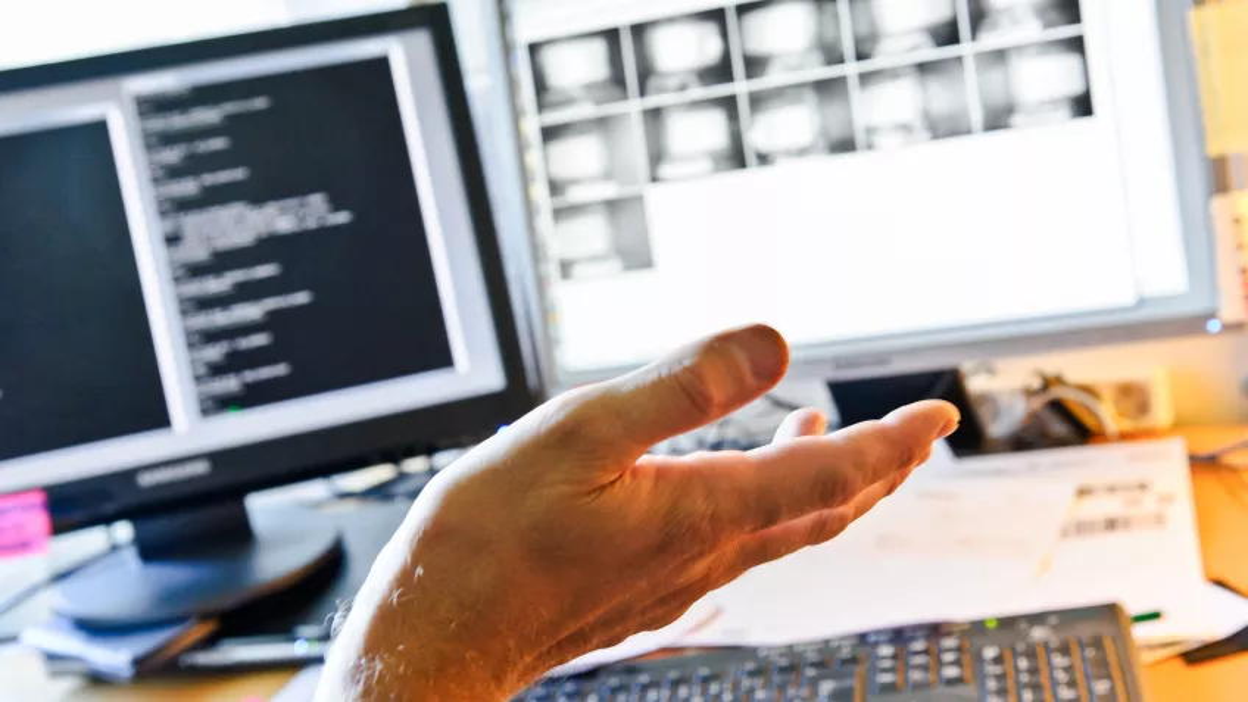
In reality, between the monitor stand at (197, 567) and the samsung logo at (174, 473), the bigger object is the monitor stand.
